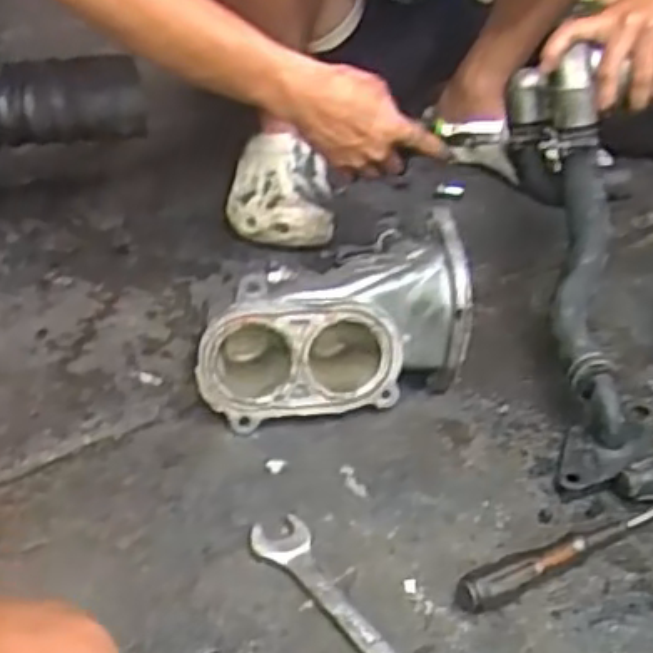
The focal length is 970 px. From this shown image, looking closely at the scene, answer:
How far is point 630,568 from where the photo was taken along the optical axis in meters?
0.69

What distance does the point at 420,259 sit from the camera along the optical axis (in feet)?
2.59

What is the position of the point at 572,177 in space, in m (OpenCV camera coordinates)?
(0.211, -0.128, 0.828)

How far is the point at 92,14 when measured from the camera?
2.584 ft

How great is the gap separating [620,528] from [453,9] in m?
0.56

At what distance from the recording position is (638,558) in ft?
2.29

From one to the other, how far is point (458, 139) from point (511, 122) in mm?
55

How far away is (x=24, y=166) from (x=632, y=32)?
0.70 m

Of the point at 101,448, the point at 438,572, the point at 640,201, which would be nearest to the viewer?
the point at 438,572

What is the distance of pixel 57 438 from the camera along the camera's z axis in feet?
2.55

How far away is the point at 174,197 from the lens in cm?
106.6

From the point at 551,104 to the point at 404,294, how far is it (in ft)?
0.74

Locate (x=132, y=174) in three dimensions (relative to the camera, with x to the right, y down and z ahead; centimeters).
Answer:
(-22.4, -17.5, 112.0)

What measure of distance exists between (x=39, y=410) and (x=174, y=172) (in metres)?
0.41

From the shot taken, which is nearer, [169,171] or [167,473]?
[167,473]

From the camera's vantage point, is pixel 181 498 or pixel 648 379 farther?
pixel 648 379

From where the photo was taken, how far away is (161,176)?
1117 millimetres

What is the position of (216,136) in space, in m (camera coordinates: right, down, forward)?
(-0.135, -0.234, 1.192)

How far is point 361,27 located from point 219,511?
1.738 feet

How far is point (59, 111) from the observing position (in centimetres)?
89.6

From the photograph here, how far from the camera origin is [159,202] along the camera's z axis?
3.496 feet

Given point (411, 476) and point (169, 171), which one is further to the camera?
point (169, 171)

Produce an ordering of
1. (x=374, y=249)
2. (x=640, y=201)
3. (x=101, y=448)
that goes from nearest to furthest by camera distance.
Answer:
(x=101, y=448) < (x=374, y=249) < (x=640, y=201)
